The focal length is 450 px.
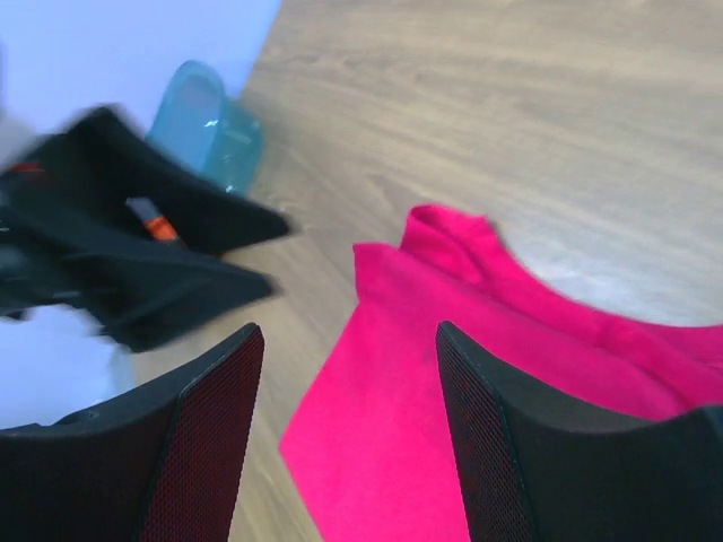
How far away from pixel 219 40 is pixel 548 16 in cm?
51.3

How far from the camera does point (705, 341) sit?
7.76 inches

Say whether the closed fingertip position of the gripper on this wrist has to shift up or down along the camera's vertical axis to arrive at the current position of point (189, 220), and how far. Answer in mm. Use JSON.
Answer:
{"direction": "up", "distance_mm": 50}

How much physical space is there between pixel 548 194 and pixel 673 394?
129mm

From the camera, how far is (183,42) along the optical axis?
2.062 ft

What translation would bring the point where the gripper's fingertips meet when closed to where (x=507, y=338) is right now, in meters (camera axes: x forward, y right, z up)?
(0.106, 0.088, -0.017)

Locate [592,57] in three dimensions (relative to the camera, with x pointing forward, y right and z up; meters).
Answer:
(0.270, 0.140, 0.133)

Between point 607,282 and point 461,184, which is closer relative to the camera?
point 607,282

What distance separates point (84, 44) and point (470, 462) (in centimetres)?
70.2

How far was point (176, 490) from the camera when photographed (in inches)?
3.29

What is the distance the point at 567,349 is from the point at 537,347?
0.65 inches

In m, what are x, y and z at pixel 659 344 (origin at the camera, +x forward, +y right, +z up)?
(0.202, 0.135, -0.032)

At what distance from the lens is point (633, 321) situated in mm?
218

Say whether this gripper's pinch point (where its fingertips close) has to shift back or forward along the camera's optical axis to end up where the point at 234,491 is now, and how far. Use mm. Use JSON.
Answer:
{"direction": "back", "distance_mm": 32}

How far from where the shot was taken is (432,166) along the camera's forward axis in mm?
343

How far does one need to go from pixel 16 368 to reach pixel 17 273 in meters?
0.672

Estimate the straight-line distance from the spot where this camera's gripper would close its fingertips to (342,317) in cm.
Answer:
22.7

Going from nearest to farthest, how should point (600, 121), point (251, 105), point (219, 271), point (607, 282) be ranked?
1. point (219, 271)
2. point (607, 282)
3. point (600, 121)
4. point (251, 105)

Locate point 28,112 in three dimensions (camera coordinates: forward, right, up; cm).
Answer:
(58.3, -44.2, 21.4)

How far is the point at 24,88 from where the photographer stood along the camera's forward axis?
22.44 inches

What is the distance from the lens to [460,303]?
28.2 cm

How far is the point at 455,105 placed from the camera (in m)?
0.340

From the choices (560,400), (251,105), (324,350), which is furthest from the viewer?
(251,105)

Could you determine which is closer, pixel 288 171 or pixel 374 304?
pixel 374 304

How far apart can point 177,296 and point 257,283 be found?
0.039m

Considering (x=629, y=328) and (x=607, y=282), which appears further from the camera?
(x=607, y=282)

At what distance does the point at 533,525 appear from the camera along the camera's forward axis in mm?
69
